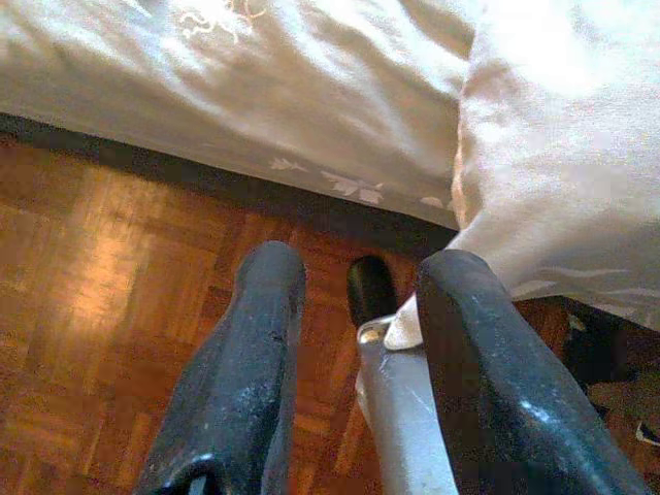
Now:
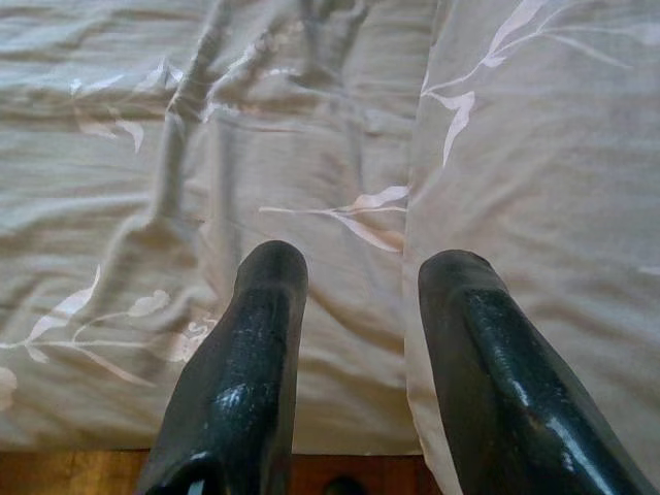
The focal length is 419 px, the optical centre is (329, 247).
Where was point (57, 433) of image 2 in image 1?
[30, 50]
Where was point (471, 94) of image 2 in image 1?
out of view
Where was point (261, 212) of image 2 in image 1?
out of view
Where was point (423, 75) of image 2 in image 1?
out of view
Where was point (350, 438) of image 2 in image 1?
[366, 151]
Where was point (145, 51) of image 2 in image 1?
out of view
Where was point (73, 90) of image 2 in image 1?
out of view
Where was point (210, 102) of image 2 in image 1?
out of view
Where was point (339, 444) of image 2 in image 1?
[352, 156]
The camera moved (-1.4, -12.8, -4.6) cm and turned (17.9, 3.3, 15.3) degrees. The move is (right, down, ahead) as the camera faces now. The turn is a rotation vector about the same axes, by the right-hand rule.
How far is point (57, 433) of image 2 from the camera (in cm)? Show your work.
Match in image 1: (30, 50)
Lens distortion: small
Without the rotation = (30, 50) rotated by (-17.9, -3.3, -15.3) degrees = (-11, 271)
Parallax in y = 271 − 433 = -162 px
Pixels from centre = 271 − 247 = 24 px
Depth = (focal length × move down − pixels from centre × move ahead) / parallax = (419 × (-12.8) − 24 × (-4.6)) / (-162) = (-5363.2 − (-110.4)) / (-162) = -5252.8 / (-162) = 32.4 cm
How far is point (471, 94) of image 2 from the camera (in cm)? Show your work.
Match in image 1: out of view, so can't triangulate
Estimated depth ≈ 31.1 cm
